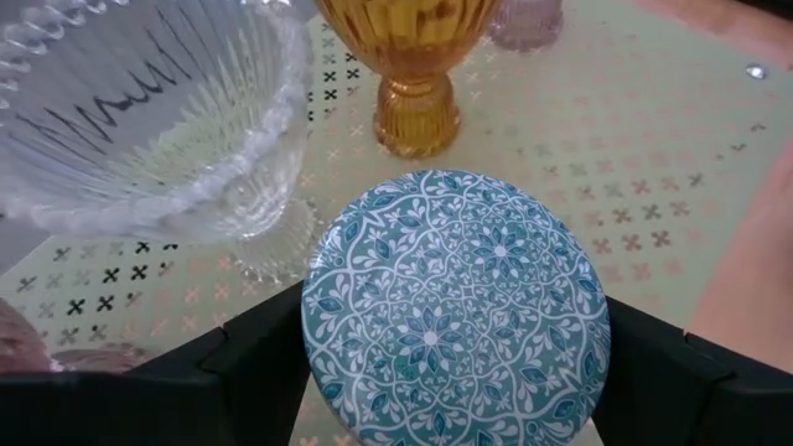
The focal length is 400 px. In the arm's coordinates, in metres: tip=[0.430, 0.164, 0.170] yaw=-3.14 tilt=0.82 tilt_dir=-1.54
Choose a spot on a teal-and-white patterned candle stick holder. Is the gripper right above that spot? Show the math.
Teal-and-white patterned candle stick holder: pixel (457, 311)
Going straight down, the gripper lands at: (437, 297)
Error right in the image ≈ 0.002 m
Error up in the image ≈ -0.013 m
Image right, in the arm's axes = (cos(yaw), sin(yaw)) = (cos(-3.14), sin(-3.14)) = (-1.000, -0.002)
Image up, in the arm's axes = (-sin(yaw), cos(yaw)) = (0.002, -1.000)
Move = error right · image right + error up · image up = 0.002 · (-1.000, -0.002) + (-0.013) · (0.002, -1.000) = (-0.002, 0.013) m
Goal = tip + move = (0.430, 0.164) + (-0.002, 0.013) = (0.428, 0.177) m
Length of the move = √((-0.002)² + 0.013²) = 0.013 m
Lined up (within 0.02 m)? 0.013 < 0.02, so yes
